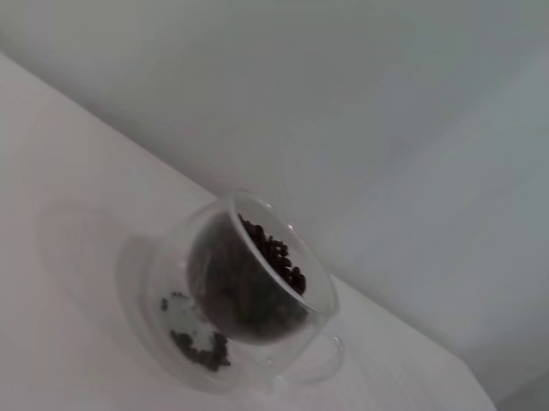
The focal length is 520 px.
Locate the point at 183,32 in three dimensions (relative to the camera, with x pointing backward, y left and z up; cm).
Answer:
(-39.9, 6.5, 13.4)

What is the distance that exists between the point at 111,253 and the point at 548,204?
0.605 meters

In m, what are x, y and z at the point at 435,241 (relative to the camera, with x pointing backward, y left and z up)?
(-0.673, -0.213, -0.044)

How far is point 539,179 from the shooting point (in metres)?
0.653

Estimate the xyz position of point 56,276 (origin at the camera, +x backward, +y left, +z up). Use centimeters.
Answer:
(-24.6, 9.9, -3.2)

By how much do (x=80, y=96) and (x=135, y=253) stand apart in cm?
16.0

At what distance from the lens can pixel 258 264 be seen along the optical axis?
24.9cm

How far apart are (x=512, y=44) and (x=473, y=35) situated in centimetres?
5.1

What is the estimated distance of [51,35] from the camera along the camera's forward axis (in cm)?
37.2

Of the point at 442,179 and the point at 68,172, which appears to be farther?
the point at 442,179

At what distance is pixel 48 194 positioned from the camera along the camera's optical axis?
0.941 ft

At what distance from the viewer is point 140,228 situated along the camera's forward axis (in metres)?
0.340

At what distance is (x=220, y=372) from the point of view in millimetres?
294

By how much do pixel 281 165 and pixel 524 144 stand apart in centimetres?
29.4

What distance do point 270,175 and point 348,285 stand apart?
228 millimetres

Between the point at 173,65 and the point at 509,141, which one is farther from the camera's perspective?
the point at 509,141

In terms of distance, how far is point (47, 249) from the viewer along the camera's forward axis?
0.254m

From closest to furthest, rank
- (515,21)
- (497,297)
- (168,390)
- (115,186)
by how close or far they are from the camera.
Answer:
(168,390), (115,186), (515,21), (497,297)

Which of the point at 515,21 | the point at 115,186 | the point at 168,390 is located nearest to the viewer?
the point at 168,390

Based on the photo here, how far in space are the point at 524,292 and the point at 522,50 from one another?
0.452 metres

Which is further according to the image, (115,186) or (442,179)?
(442,179)

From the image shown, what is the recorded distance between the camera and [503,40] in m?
0.498

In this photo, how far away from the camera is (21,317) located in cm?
21.3
